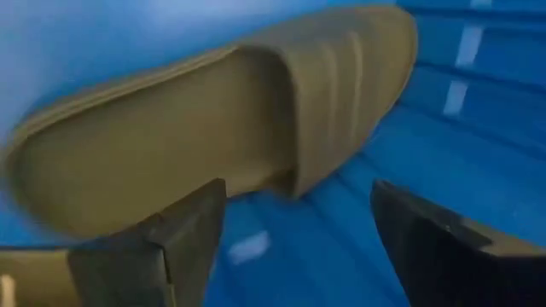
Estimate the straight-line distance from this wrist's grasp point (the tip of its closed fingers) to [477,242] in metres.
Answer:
0.060

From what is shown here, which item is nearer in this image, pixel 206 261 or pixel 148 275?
pixel 148 275

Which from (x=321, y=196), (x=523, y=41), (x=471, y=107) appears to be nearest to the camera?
(x=523, y=41)

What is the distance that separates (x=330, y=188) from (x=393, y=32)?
11.2cm

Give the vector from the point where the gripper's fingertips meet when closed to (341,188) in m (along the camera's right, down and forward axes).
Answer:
(0.041, 0.008, 0.095)

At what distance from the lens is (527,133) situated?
142 mm

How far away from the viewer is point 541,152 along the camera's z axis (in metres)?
0.139

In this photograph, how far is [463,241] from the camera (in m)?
0.061

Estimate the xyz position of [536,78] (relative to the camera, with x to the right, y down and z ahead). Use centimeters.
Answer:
(12.7, -3.6, 13.1)

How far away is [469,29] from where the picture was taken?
0.489 ft

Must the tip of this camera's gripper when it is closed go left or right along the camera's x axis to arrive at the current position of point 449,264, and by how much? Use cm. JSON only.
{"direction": "right", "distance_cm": 3.2}

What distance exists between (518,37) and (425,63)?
2.07 inches

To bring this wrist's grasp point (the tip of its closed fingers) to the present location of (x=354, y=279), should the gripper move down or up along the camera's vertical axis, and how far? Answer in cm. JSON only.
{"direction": "down", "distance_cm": 5.0}

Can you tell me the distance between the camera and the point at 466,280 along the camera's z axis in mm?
60

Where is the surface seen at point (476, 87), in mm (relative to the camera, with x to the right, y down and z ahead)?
(119, -38, 158)

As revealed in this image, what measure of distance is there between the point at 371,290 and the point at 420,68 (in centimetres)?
14.4

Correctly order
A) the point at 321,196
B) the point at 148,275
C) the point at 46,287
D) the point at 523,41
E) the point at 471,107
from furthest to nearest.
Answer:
the point at 321,196
the point at 471,107
the point at 523,41
the point at 148,275
the point at 46,287

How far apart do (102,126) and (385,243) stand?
14.7 centimetres

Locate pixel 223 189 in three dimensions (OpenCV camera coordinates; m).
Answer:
(-0.019, 0.015, 0.108)

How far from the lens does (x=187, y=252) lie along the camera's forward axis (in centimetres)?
7.4

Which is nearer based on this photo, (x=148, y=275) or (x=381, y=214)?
(x=148, y=275)

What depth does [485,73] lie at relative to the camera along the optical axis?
0.494ft

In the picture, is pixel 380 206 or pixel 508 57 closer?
pixel 380 206

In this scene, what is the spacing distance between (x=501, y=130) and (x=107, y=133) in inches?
8.60

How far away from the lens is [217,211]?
0.318ft

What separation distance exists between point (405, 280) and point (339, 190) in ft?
0.394

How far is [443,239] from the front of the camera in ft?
0.220
